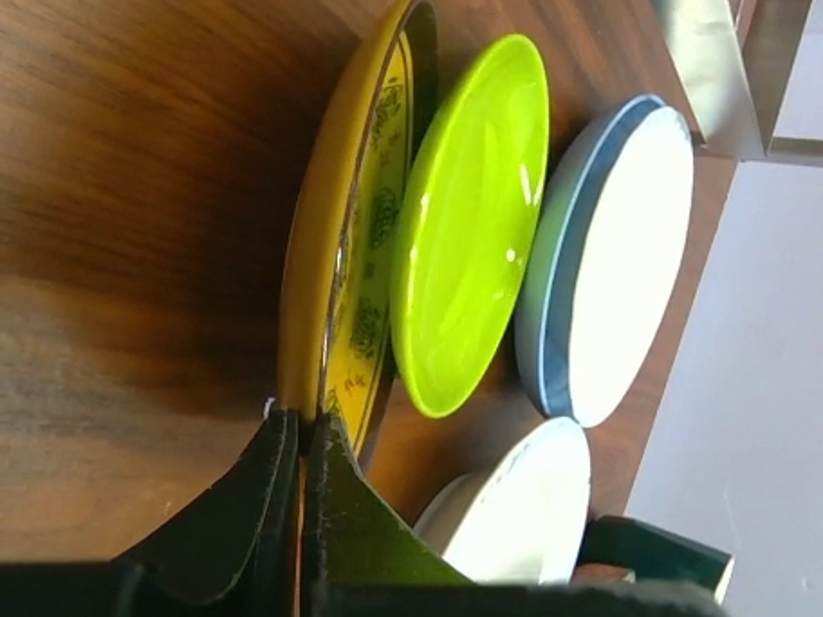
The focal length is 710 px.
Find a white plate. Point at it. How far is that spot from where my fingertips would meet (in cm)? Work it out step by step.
Where the fingertips would meet: pixel (306, 430), depth: about 14.8 cm
White plate: pixel (636, 235), depth: about 41.7 cm
Ahead = object depth - fingertip depth = 41.7 - 14.8 = 26.9 cm
Right of the fingertips: about 18.1 cm
Down from the fingertips: about -7.1 cm
Total distance = sqrt(ahead^2 + right^2 + down^2) = sqrt(26.9^2 + 18.1^2 + (-7.1)^2) = 33.2 cm
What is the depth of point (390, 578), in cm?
7.2
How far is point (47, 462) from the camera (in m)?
0.179
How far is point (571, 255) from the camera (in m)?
0.332
